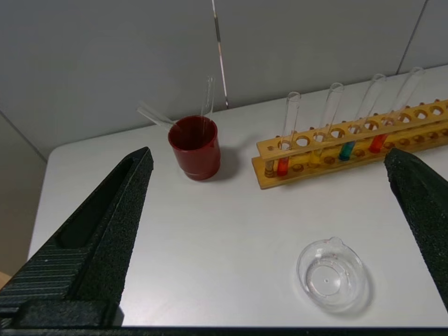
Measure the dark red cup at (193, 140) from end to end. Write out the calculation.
Real size: about 11.0 cm
Edge pixels: (190, 116), (198, 179)
Size in pixels = sqrt((198 - 190)^2 + (179 - 116)^2) = 64 px
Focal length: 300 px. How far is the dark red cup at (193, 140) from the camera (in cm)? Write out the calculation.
Distance from the camera = focal length * real size / size in pixels = 300 * 11.0 / 64 = 51.6 cm
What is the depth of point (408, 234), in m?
0.455
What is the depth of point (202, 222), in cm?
49.0
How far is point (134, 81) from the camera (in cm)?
56.0
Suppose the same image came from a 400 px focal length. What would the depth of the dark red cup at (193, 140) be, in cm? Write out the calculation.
Distance from the camera = focal length * real size / size in pixels = 400 * 11.0 / 64 = 68.8 cm
